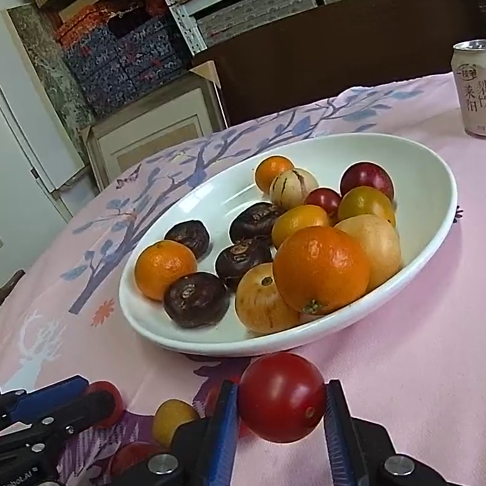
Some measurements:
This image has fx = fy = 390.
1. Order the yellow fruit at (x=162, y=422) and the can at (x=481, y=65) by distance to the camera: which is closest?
the yellow fruit
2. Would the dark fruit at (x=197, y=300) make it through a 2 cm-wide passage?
no
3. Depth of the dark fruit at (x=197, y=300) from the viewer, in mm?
240 mm
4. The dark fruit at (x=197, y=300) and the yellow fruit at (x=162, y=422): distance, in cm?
8.3 cm
